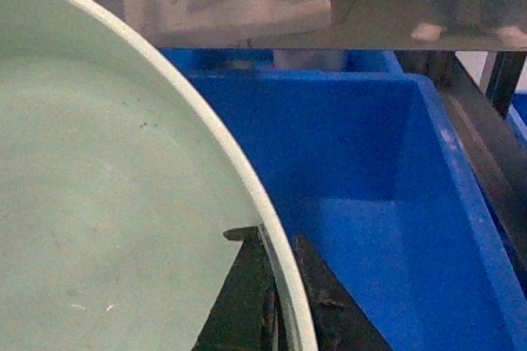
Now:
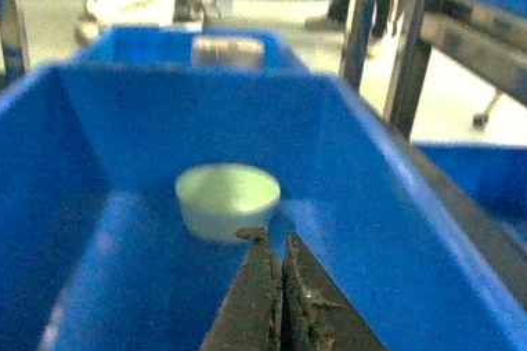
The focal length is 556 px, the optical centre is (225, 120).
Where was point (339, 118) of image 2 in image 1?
[422, 135]
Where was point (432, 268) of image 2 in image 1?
out of view
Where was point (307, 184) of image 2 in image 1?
[389, 184]
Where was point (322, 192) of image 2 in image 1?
[404, 200]
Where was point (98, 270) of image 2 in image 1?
hidden
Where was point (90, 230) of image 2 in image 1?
hidden
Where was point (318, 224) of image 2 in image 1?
[399, 230]
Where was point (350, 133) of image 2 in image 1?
[433, 160]
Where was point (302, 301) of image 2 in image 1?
on the gripper
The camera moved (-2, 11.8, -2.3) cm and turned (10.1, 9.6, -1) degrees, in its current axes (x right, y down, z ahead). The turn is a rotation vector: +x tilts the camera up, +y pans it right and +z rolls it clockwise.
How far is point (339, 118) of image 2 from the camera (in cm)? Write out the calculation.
In image 1: (422, 135)
Lens distortion: small
Corrected for the turn = (422, 135) rotated by (-10.1, -9.6, 1) degrees = (324, 235)
Disparity in y = 235 - 118 = 117 px
Pixels from centre = 235 - 120 = 115 px
Depth = (focal length * move down - pixels from centre * move ahead) / disparity = (556 * 11.8 - 115 * (-2.3)) / 117 = (6560.8 - (-264.5)) / 117 = 6825.3 / 117 = 58.3 cm
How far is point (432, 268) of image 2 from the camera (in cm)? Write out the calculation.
In image 1: out of view, so can't triangulate
Estimated depth ≈ 32.6 cm
